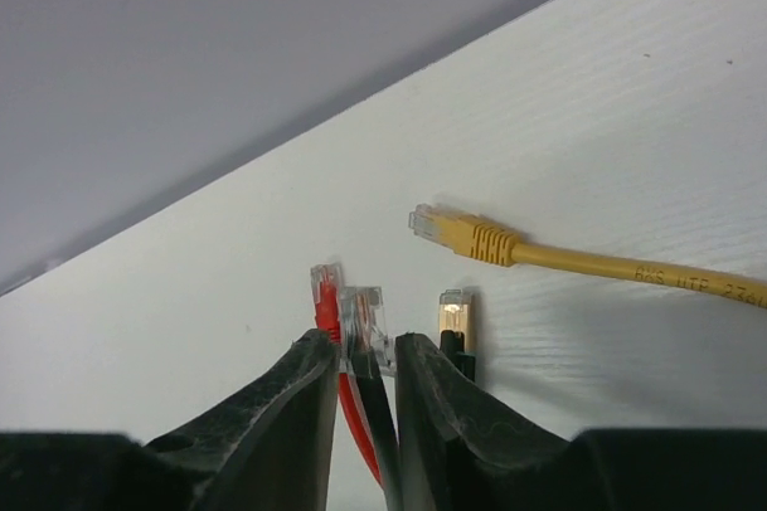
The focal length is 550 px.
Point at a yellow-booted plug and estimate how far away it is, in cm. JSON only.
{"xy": [477, 238], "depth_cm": 19.1}
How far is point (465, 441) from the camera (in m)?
0.07
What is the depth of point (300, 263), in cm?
27.2
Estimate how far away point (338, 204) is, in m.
0.25
